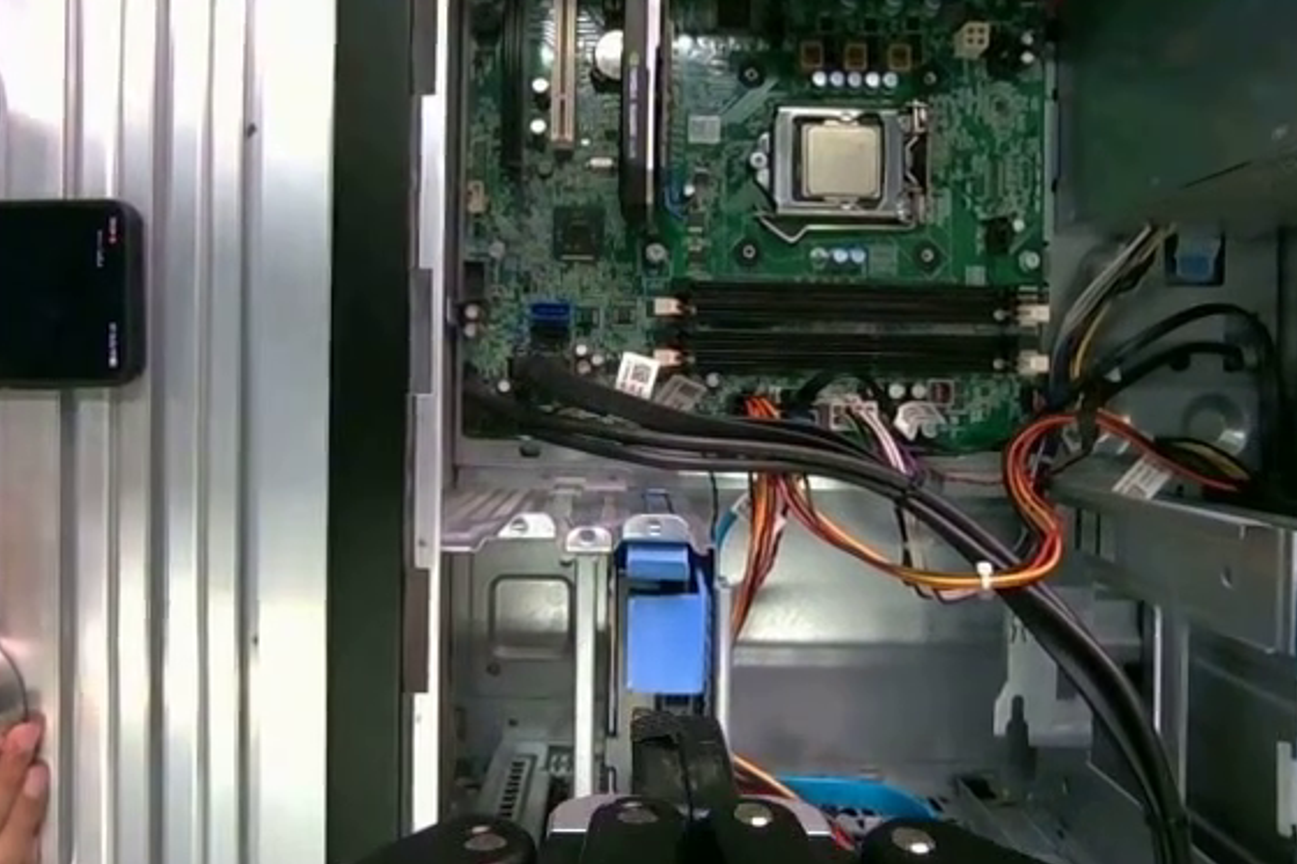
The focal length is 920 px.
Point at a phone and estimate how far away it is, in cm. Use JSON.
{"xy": [8, 290], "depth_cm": 38.5}
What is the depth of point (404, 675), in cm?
22.9
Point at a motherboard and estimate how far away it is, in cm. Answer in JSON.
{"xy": [758, 86], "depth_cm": 38.2}
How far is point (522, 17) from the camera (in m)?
0.375
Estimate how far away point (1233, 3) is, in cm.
27.6
